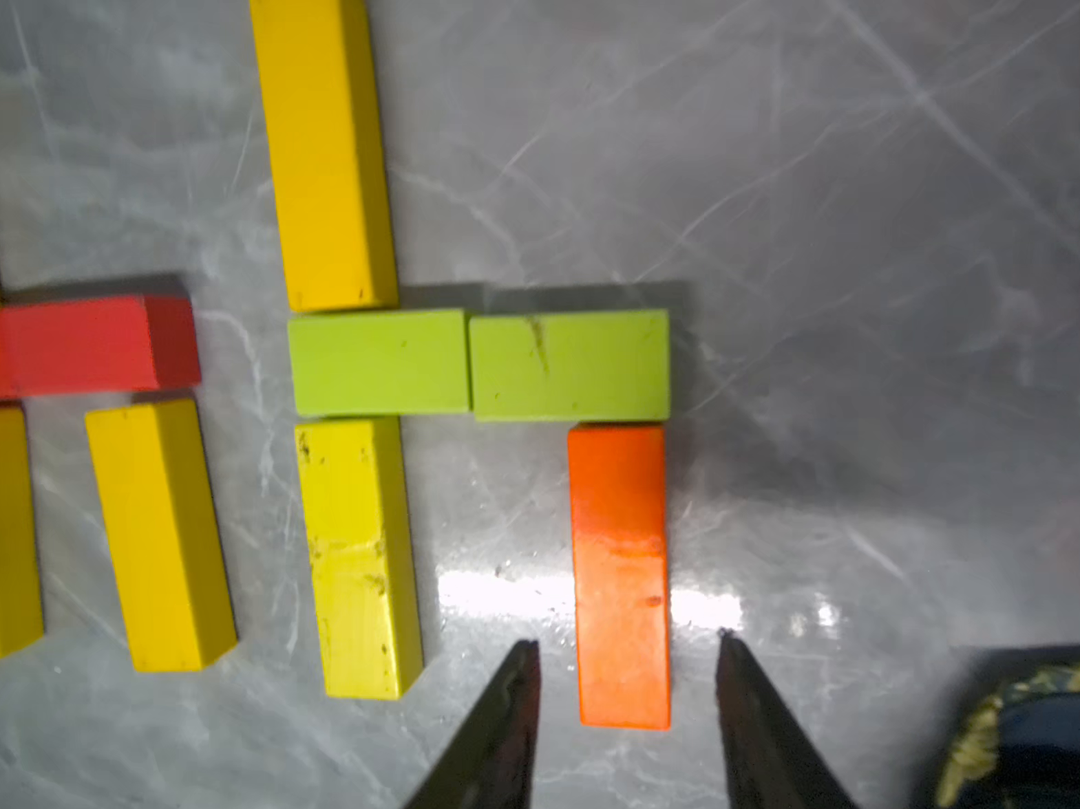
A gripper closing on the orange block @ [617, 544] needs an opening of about 2.9cm.
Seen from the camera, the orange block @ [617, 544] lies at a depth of 14.1cm.
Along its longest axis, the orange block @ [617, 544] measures 9.0cm.
